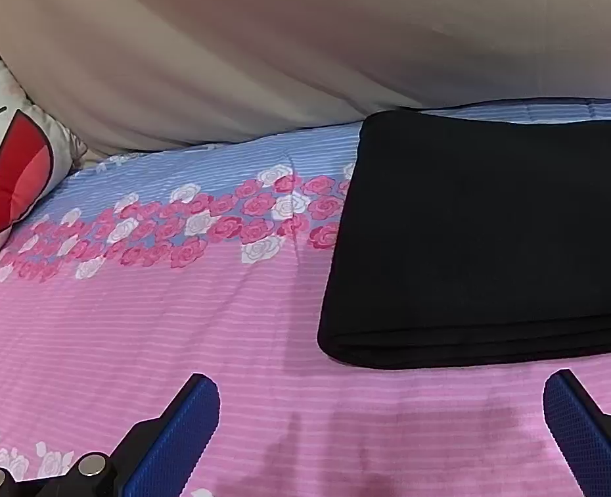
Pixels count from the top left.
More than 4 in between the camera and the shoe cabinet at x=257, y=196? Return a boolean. not in frame
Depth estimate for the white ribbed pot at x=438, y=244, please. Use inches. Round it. no white ribbed pot visible
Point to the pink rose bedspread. x=380, y=480
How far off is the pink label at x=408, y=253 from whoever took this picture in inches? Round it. not in the image
